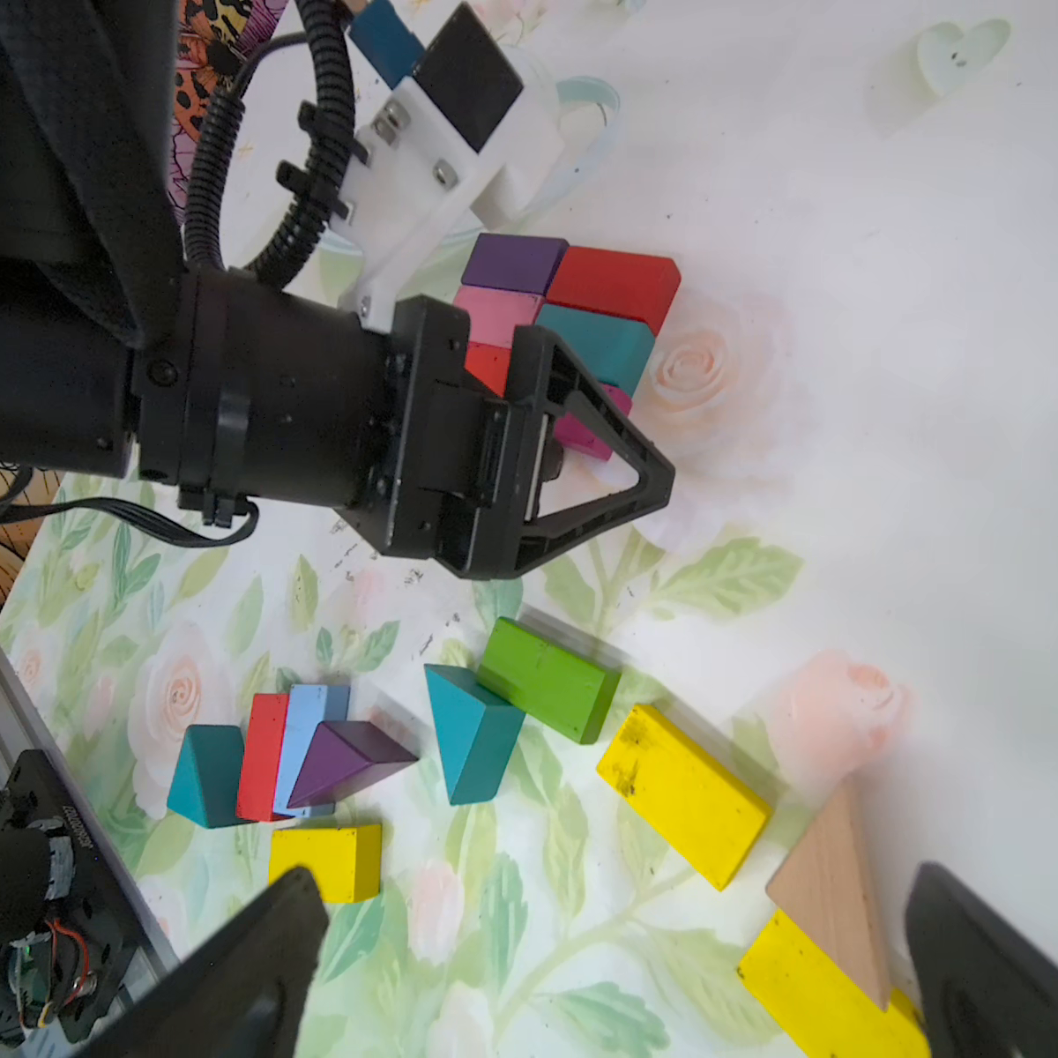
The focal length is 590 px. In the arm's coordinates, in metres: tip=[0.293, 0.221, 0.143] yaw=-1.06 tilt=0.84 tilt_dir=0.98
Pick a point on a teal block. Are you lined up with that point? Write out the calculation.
Teal block: at (477, 721)
Going straight down, the gripper lands at: (784, 801)
Gap right in the picture ~ -0.113 m
Gap up in the picture ~ 0.025 m
Picture right, in the arm's axes = (cos(yaw), sin(yaw)) = (cos(-1.06), sin(-1.06)) = (0.489, -0.872)
Picture up, in the arm's axes = (-sin(yaw), cos(yaw)) = (0.872, 0.489)
Move = gap right * picture right + gap up * picture up = -0.113 * (0.489, -0.872) + 0.025 * (0.872, 0.489) = (-0.033, 0.111) m
New position = tip + move = (0.293, 0.221) + (-0.033, 0.111) = (0.260, 0.332) m
Distance to move = sqrt((-0.033)**2 + 0.111**2) = 0.116 m
Lined up (within 0.02 m)? 0.116 >= 0.02, so no
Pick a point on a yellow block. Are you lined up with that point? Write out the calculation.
Yellow block: at (659, 769)
Going straight down, the gripper lands at: (784, 801)
Gap right in the picture ~ -0.040 m
Gap up in the picture ~ 0.010 m
Picture right, in the arm's axes = (cos(yaw), sin(yaw)) = (cos(-1.06), sin(-1.06)) = (0.489, -0.872)
Picture up, in the arm's axes = (-sin(yaw), cos(yaw)) = (0.872, 0.489)
Move = gap right * picture right + gap up * picture up = -0.040 * (0.489, -0.872) + 0.010 * (0.872, 0.489) = (-0.011, 0.040) m
New position = tip + move = (0.293, 0.221) + (-0.011, 0.040) = (0.282, 0.261) m
Distance to move = sqrt((-0.011)**2 + 0.040**2) = 0.041 m
Lined up (within 0.02 m)? 0.041 >= 0.02, so no
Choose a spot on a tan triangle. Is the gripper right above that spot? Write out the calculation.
Tan triangle: at (823, 879)
Going straight down, the gripper lands at: (784, 801)
Gap right in the picture ~ 0.016 m
Gap up in the picture ~ -0.016 m
Picture right, in the arm's axes = (cos(yaw), sin(yaw)) = (cos(-1.06), sin(-1.06)) = (0.489, -0.872)
Picture up, in the arm's axes = (-sin(yaw), cos(yaw)) = (0.872, 0.489)
Move = gap right * picture right + gap up * picture up = 0.016 * (0.489, -0.872) + (-0.016) * (0.872, 0.489) = (-0.006, -0.022) m
New position = tip + move = (0.293, 0.221) + (-0.006, -0.022) = (0.287, 0.199) m
Distance to move = sqrt((-0.006)**2 + (-0.022)**2) = 0.023 m
Lined up (within 0.02 m)? 0.023 >= 0.02, so no
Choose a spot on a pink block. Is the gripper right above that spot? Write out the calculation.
Pink block: at (517, 306)
Going straight down, the gripper lands at: (784, 801)
Gap right in the picture ~ -0.115 m
Gap up in the picture ~ 0.217 m
Picture right, in the arm's axes = (cos(yaw), sin(yaw)) = (cos(-1.06), sin(-1.06)) = (0.489, -0.872)
Picture up, in the arm's axes = (-sin(yaw), cos(yaw)) = (0.872, 0.489)
Move = gap right * picture right + gap up * picture up = -0.115 * (0.489, -0.872) + 0.217 * (0.872, 0.489) = (0.133, 0.206) m
New position = tip + move = (0.293, 0.221) + (0.133, 0.206) = (0.426, 0.427) m
Distance to move = sqrt(0.133**2 + 0.206**2) = 0.245 m
Lined up (within 0.02 m)? 0.245 >= 0.02, so no
